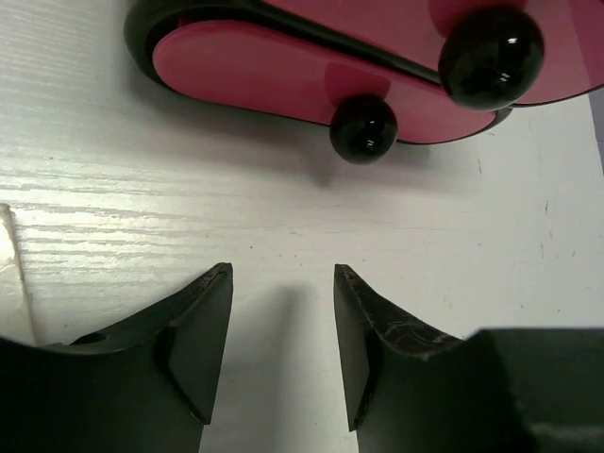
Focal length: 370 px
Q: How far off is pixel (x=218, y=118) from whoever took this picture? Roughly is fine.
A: ~7 in
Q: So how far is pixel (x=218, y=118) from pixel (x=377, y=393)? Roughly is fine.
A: ~5 in
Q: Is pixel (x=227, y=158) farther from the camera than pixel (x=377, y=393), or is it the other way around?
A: Pixel (x=227, y=158)
